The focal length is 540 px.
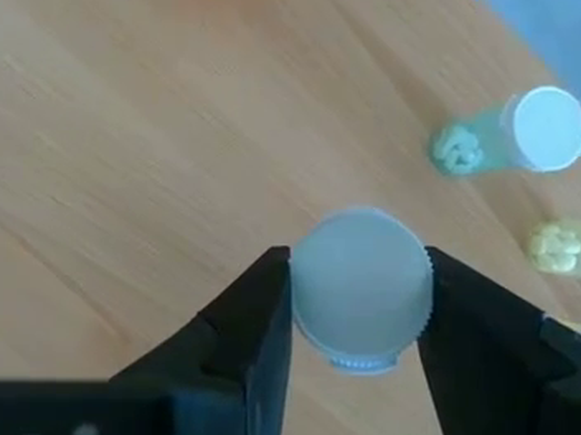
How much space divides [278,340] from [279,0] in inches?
6.11

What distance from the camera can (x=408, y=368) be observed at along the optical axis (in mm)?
216

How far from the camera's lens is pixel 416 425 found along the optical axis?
0.22 m

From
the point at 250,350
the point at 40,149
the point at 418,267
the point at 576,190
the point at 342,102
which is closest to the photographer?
the point at 250,350

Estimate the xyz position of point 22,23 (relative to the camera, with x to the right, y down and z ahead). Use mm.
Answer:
(-95, -69, 185)

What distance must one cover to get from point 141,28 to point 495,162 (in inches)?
5.38

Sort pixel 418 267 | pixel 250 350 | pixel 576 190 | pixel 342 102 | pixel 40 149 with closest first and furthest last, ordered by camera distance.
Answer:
pixel 250 350 < pixel 418 267 < pixel 40 149 < pixel 342 102 < pixel 576 190

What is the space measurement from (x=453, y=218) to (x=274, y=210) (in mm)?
74

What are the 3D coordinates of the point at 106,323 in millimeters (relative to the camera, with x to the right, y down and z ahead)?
(-65, 37, 192)

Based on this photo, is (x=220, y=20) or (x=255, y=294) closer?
(x=255, y=294)

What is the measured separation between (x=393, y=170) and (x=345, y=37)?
0.06 m

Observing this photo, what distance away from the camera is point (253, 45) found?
201mm

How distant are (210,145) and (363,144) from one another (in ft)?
0.20

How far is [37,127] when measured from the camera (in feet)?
0.61

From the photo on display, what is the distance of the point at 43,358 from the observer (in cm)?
18.9

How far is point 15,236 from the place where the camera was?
18.5 centimetres

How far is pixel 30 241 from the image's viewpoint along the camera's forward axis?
0.19m

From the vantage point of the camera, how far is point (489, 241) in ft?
0.73

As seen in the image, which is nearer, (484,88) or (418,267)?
(418,267)

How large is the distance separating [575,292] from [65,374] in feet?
0.68

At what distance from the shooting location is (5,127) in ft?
0.60

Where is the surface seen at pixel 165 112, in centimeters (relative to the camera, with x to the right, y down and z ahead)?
(-4.6, -3.9, 19.5)
